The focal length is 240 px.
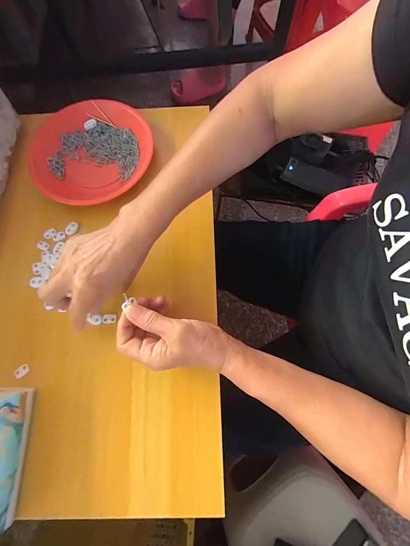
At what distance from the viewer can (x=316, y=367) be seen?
1.386 ft

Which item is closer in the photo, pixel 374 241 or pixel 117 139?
pixel 374 241

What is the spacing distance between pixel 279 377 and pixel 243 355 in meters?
0.047

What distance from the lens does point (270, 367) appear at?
286 mm

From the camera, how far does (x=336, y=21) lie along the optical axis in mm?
780

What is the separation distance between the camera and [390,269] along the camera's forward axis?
0.210 meters

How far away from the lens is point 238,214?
0.956m

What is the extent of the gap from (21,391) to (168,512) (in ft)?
0.729

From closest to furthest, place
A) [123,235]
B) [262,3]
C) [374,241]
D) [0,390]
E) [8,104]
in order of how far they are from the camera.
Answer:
[374,241] → [123,235] → [0,390] → [8,104] → [262,3]

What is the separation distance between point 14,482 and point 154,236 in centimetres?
31.7

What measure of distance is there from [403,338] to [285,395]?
0.129 metres

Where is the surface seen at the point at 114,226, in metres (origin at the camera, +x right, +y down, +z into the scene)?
(-0.105, -0.054, 0.282)

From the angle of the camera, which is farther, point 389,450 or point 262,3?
point 262,3

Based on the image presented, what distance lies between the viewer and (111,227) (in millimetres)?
282

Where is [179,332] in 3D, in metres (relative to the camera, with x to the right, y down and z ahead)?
(-0.028, 0.065, 0.263)

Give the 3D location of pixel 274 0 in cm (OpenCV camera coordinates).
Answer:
(31.8, -125.5, 112.6)

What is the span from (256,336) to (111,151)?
0.682 metres

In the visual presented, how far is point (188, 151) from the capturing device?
0.274m

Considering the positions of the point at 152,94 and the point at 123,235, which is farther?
the point at 152,94

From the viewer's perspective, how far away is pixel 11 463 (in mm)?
272

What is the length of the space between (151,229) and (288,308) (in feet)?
1.131

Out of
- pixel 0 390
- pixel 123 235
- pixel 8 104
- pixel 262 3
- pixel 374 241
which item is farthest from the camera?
pixel 262 3

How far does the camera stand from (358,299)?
0.274m
